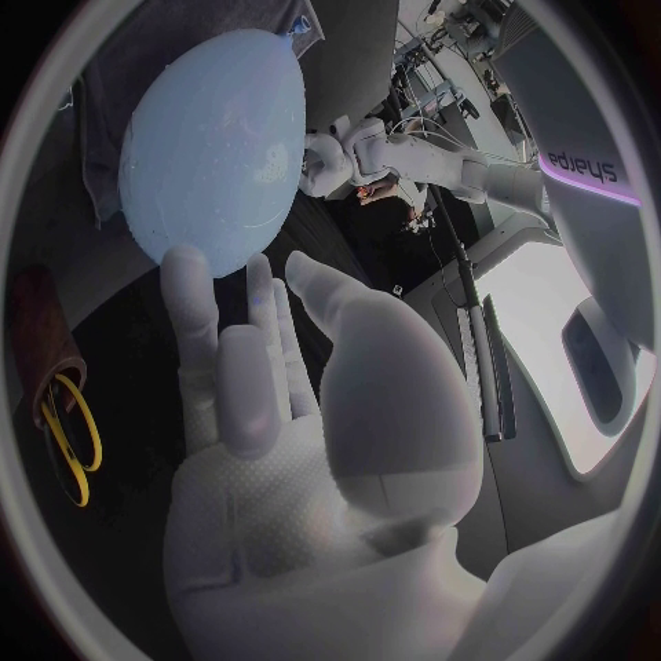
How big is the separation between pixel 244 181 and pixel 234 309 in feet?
2.598

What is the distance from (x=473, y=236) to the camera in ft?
7.553

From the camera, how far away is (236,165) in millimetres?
91

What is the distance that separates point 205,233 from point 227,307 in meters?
0.756

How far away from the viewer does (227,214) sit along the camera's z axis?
10.8 cm

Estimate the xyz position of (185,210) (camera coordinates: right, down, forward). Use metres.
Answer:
(-0.091, -0.062, 0.090)

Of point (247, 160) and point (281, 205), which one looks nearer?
point (247, 160)

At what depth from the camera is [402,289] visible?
3.066m

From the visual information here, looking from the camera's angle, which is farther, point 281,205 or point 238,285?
point 238,285

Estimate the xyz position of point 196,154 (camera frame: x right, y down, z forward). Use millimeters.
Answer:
(-75, -82, 73)

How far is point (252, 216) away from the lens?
4.87 inches

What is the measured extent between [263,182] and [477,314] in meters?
0.683

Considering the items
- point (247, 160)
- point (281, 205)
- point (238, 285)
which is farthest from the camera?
point (238, 285)

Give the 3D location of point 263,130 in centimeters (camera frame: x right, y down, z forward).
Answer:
(-4.0, -10.2, 8.8)

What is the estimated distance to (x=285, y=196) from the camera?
0.453 ft

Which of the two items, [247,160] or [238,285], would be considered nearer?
[247,160]

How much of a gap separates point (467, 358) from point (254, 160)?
0.648 meters

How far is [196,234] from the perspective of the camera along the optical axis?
0.105 meters

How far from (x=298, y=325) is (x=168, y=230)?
103.1 centimetres

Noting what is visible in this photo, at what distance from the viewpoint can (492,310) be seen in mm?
449

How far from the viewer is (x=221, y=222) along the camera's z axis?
4.31 inches

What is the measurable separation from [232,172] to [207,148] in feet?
0.068

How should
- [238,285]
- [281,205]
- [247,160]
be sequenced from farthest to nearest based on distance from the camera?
[238,285], [281,205], [247,160]
